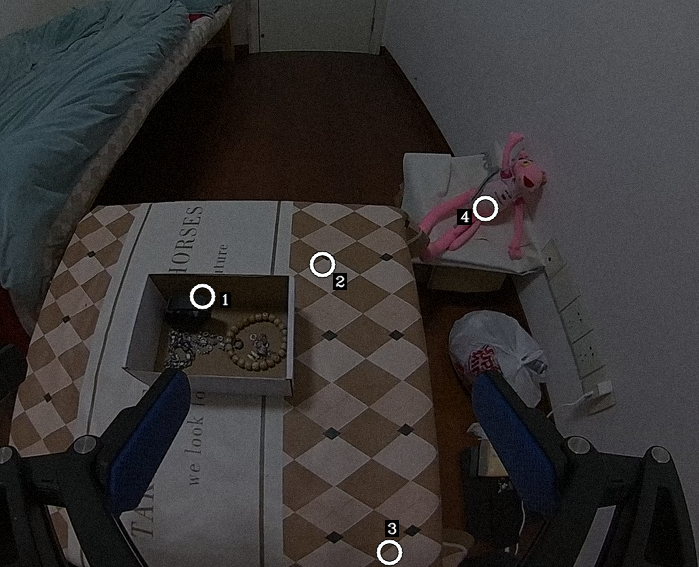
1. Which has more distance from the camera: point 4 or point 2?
point 4
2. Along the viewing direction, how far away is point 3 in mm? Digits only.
277
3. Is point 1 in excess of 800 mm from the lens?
no
